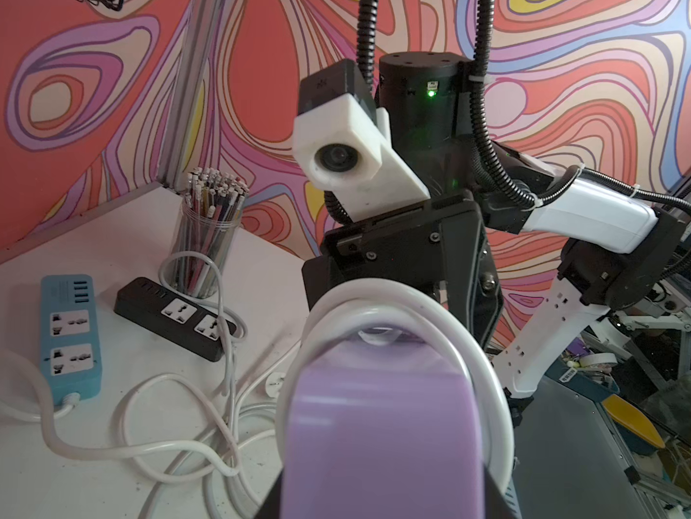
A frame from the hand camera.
Check which of the blue power strip located at (71, 357) and the black power strip located at (148, 304) is farther from the camera.
Options: the black power strip | the blue power strip
the black power strip
What is the longest measurement of the black power strip located at (148, 304)?
Options: 585 mm | 151 mm | 373 mm | 237 mm
151 mm
